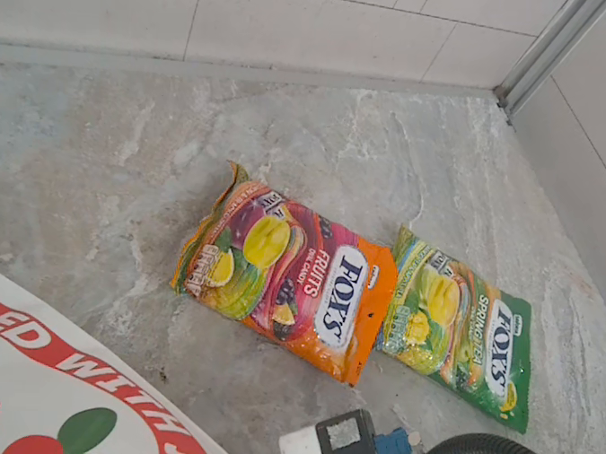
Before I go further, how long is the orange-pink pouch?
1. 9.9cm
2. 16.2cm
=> 2
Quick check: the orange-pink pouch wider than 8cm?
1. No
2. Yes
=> 2
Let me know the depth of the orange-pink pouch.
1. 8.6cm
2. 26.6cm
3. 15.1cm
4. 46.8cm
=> 4
